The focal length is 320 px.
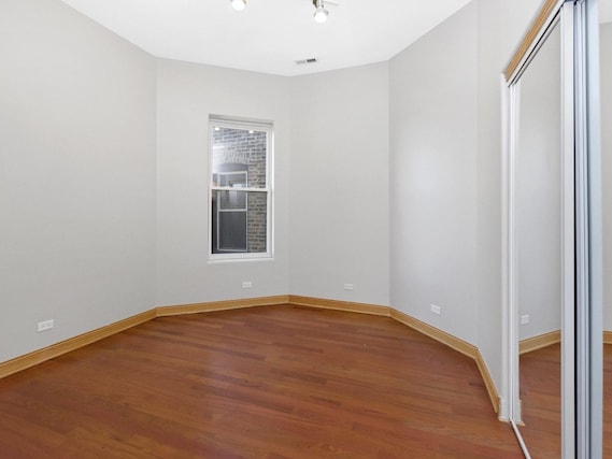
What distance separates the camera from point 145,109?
3.55 m

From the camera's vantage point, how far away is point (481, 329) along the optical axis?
241 centimetres

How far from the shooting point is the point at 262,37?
3.26 meters

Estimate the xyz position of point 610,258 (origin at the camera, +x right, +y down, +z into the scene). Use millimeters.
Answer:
(911, 87, 979)

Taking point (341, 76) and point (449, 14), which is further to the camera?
point (341, 76)

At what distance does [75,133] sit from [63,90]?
0.35m

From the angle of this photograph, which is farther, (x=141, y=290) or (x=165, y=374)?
(x=141, y=290)

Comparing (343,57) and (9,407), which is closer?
(9,407)

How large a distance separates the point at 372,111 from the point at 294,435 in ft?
11.1

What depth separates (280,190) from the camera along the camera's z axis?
4198 mm

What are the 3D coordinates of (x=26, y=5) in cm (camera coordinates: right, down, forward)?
(-212, -169, 240)

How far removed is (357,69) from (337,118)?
61cm

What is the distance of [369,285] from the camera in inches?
152

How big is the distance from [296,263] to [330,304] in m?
0.68

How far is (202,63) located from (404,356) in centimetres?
383

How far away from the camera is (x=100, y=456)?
153 cm

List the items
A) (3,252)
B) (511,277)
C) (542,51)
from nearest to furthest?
(542,51) → (511,277) → (3,252)

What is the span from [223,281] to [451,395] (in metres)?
2.77

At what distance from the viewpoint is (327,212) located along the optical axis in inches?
159

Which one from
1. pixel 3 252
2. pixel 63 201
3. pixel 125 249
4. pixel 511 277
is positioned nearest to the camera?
pixel 511 277

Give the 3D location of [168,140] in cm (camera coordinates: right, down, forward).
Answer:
(-161, -104, 374)

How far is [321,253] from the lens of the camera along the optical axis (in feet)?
13.4

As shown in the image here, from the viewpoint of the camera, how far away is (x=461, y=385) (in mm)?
2226
